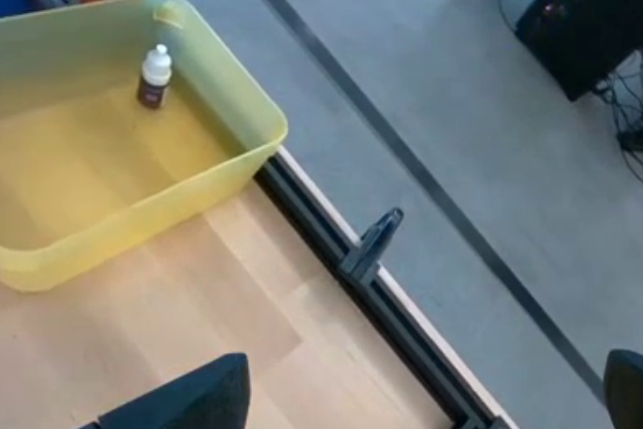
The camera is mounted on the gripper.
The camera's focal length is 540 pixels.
Fingertips to the small bottle: how far? I need it in cm.
=> Close to 33.2 centimeters.
Would the jaws have to travel up or down in the wrist-cam image to be aimed directly at the yellow bin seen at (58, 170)?
=> Go up.
Relative to where the hand is now, is the yellow bin left or right?
=> Left, that's it.
